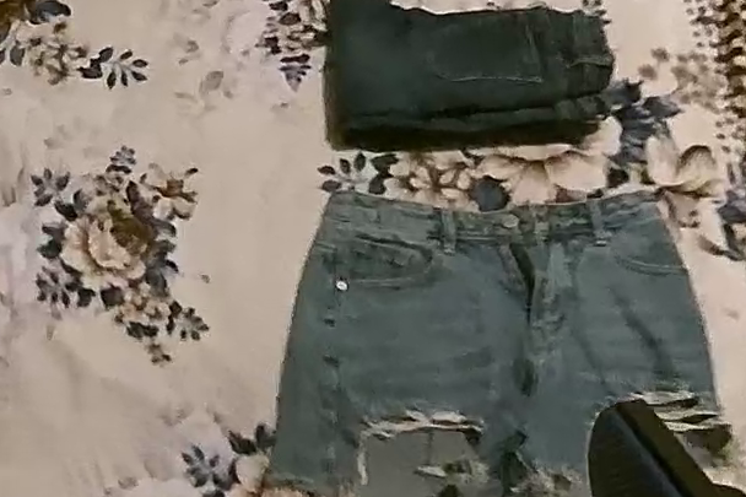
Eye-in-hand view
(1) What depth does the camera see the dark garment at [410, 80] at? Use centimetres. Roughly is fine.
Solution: 77 centimetres
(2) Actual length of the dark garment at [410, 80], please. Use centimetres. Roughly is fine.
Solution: 30 centimetres
